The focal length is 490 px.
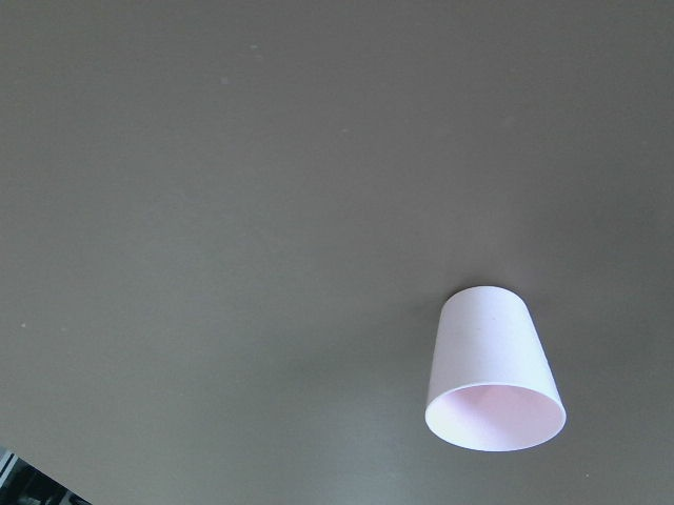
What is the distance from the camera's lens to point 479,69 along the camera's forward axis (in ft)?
0.671

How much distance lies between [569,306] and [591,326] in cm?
2.9

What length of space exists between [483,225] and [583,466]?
357 mm

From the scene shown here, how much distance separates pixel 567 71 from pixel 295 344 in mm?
249

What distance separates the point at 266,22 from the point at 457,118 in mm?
92

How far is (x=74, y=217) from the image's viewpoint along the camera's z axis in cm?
28.3

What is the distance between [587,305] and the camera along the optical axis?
307mm

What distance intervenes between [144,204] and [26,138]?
0.064m

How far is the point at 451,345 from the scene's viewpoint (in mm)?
273

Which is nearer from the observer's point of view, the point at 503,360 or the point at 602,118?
the point at 602,118

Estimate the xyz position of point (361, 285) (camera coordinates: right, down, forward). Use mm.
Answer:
(15, 19, 309)

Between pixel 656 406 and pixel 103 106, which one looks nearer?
pixel 103 106

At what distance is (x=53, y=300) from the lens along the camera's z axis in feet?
1.128

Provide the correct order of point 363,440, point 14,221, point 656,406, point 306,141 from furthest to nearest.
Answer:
point 363,440 > point 656,406 > point 14,221 > point 306,141

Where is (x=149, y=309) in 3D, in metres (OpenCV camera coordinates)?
(-0.132, 0.038, 0.344)

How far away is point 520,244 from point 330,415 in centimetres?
25.2

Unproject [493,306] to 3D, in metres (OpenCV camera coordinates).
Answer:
(0.090, 0.030, 0.284)

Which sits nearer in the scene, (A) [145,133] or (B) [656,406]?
(A) [145,133]

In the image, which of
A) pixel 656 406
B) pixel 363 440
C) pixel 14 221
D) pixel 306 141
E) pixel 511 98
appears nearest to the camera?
pixel 511 98

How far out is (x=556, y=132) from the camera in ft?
0.728

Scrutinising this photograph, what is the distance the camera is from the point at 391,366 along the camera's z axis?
376 millimetres

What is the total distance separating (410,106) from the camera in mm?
218

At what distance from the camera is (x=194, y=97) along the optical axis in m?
0.223
